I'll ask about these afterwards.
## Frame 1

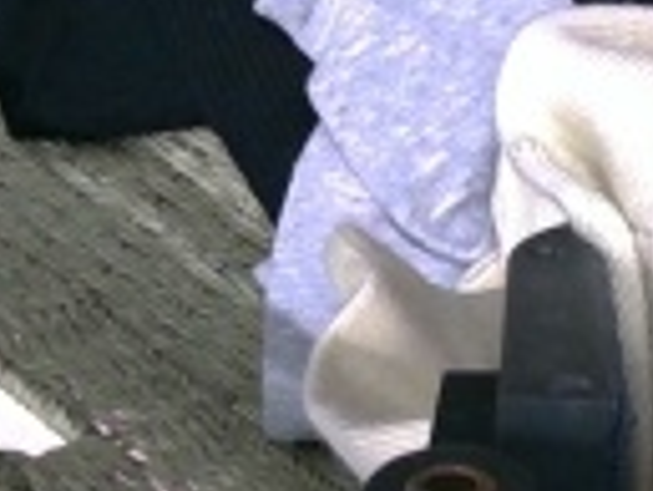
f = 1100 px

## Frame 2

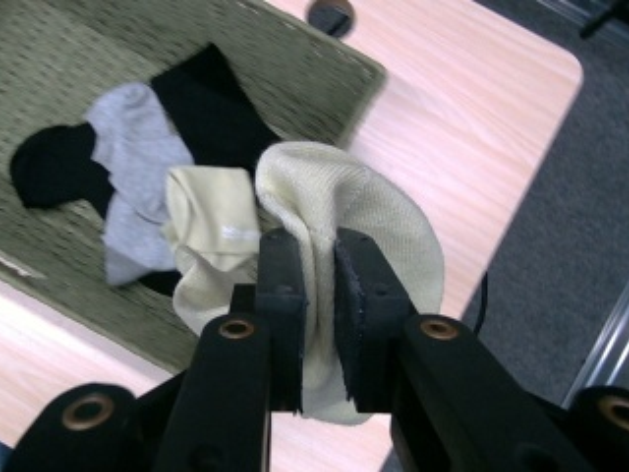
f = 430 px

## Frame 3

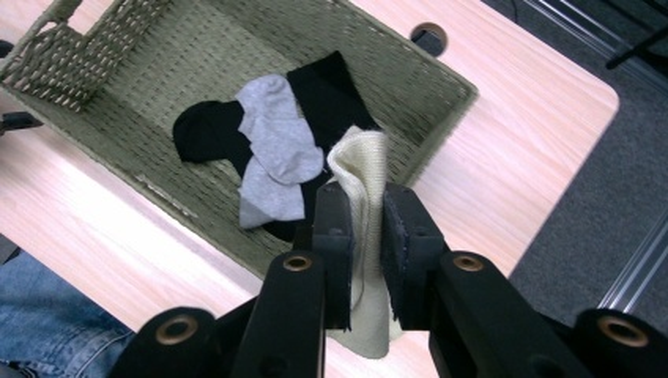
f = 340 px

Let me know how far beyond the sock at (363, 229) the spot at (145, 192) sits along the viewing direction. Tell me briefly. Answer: 20.8 centimetres behind.
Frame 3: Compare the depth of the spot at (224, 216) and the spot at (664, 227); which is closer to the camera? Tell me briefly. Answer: The closer one is the spot at (224, 216).
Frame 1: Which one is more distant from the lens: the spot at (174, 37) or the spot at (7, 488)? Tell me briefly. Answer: The spot at (174, 37), it's more distant.
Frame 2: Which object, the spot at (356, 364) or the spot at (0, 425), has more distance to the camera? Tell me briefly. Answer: The spot at (0, 425) is the more distant one.
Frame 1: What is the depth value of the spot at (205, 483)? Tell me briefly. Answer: Roughly 27.9 centimetres.
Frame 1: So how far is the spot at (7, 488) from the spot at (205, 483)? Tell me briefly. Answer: Around 6.2 centimetres, point to point.
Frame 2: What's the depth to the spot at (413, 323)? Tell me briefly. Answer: The depth is 7.6 centimetres.
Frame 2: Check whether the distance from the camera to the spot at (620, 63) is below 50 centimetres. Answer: nope
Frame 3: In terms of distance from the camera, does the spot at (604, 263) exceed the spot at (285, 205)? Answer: yep
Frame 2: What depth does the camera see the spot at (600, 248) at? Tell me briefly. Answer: Around 108.9 centimetres.
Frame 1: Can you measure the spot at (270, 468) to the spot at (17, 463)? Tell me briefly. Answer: Somewhere around 9.1 centimetres.
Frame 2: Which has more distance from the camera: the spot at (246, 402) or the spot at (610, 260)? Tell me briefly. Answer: The spot at (610, 260) is the more distant one.
